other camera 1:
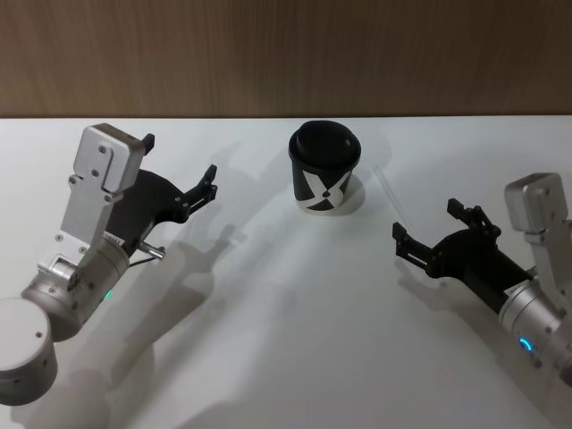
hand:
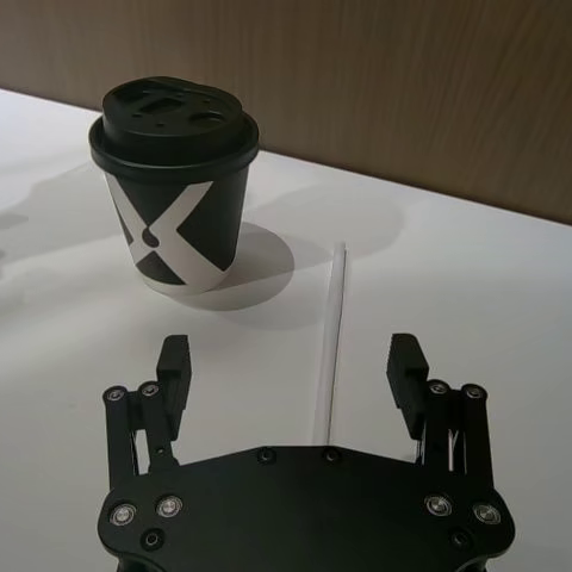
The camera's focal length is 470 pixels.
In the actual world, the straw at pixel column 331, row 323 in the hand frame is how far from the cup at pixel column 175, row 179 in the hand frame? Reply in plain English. It's about 13.0 cm.
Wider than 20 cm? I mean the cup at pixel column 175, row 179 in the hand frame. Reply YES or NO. NO.
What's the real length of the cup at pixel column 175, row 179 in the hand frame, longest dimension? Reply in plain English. It comes to about 11.8 cm.
